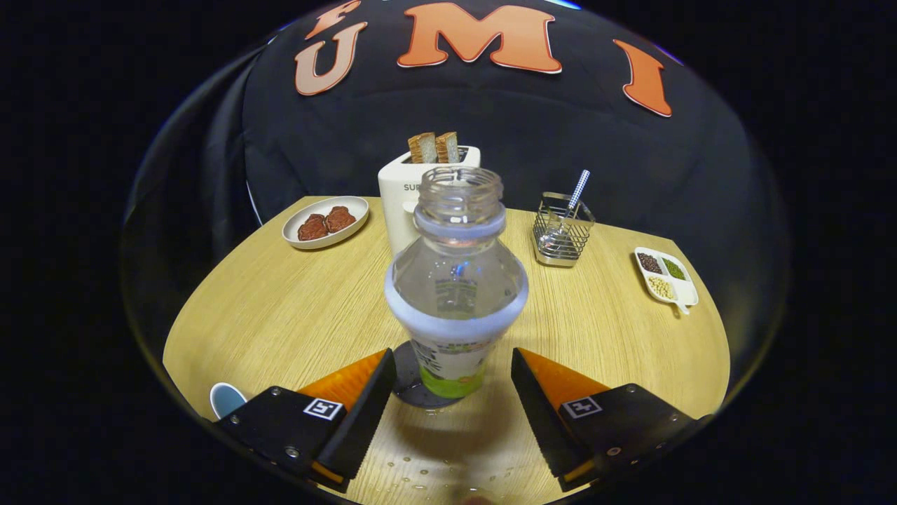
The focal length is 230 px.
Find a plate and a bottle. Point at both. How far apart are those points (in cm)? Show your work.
Plate: at (353, 202), depth ≈ 47.7 cm
Bottle: at (456, 290), depth ≈ 8.8 cm
Offset in the image plane ≈ 28.8 cm
Depth offset = 47.7 − 8.8 = 38.9 cm
Straight-line distance = √(offset in the image plane² + depth offset²) = √(28.8² + 38.9²) = 48.4 cm
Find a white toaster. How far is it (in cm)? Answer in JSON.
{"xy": [400, 176], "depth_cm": 23.3}
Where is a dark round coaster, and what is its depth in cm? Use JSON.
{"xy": [409, 388], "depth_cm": 16.7}
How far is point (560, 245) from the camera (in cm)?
31.0
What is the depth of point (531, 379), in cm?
10.1
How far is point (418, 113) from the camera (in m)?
0.392
